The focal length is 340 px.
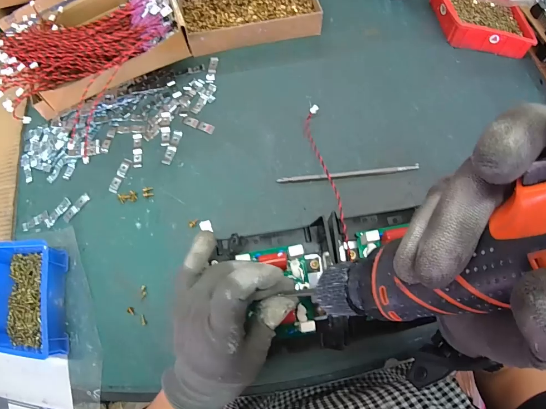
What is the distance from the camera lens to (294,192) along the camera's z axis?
41.6 centimetres

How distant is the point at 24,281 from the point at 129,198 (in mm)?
185

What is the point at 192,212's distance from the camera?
1.337 ft

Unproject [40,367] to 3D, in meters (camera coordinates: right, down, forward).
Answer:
(-0.289, 0.227, 0.338)

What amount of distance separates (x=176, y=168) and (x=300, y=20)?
28.1 centimetres

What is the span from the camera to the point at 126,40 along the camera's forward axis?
15.50 inches

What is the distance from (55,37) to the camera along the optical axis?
355 mm

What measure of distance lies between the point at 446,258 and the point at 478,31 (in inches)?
21.40

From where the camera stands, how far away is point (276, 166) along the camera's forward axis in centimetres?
42.3

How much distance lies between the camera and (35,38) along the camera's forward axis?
34.2cm

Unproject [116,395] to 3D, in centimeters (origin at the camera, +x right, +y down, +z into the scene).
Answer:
(-17.5, 24.1, 34.1)

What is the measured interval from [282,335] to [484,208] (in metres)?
0.265

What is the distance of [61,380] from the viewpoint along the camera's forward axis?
0.337 m

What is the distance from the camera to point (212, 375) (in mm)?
221

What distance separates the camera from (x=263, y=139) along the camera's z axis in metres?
0.432

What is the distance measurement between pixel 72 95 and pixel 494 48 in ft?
2.245

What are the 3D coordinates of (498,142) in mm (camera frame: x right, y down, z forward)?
(68, -16, 84)
